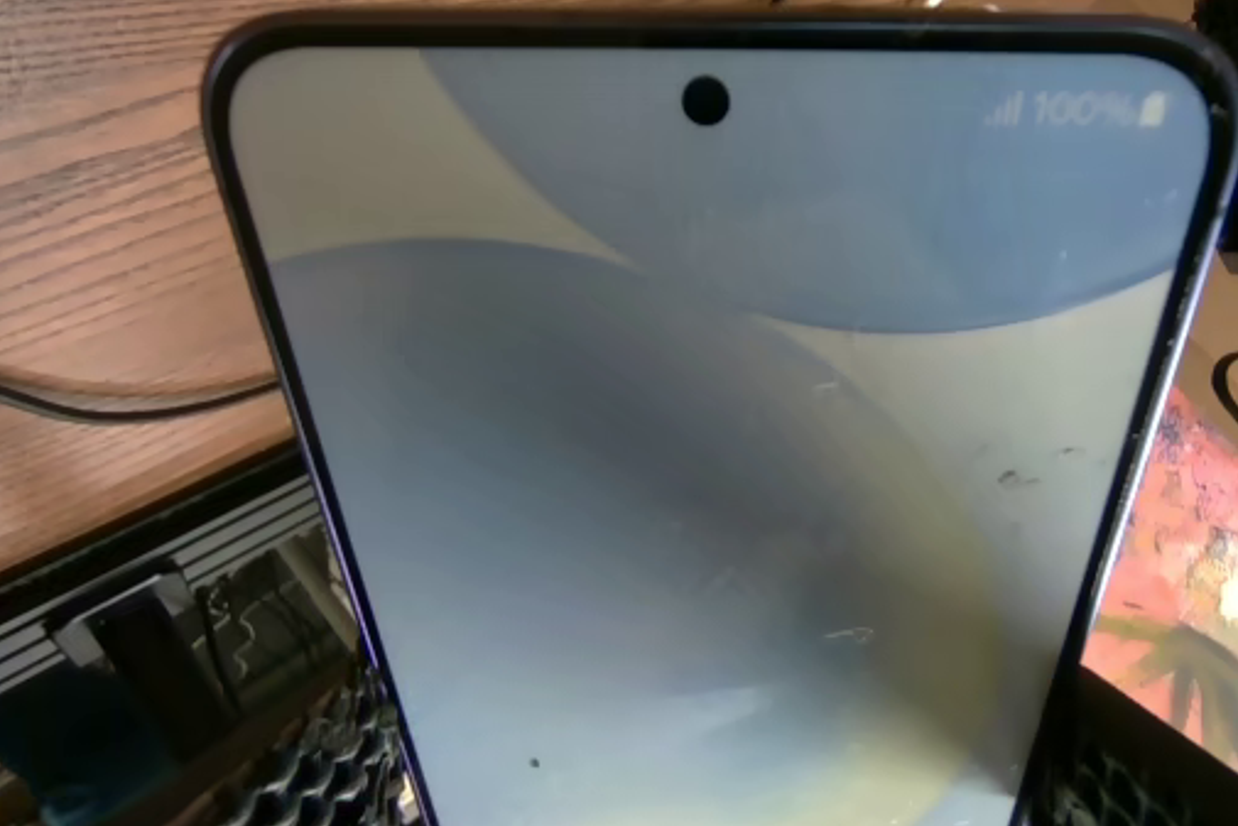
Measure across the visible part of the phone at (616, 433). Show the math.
Actual size: about 7.8 cm
Edges: (301, 432), (1149, 436)
Size in the image = sqrt((1149 - 301)^2 + (436 - 432)^2) = 848 px
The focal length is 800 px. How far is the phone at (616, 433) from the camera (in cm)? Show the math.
Depth = focal length * actual size / size in the image = 800 * 7.8 / 848 = 7.4 cm
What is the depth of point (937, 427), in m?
0.074
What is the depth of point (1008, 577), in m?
0.081
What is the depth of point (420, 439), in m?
0.074
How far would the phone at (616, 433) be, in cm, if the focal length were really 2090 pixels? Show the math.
Depth = focal length * actual size / size in the image = 2090 * 7.8 / 848 = 19.2 cm
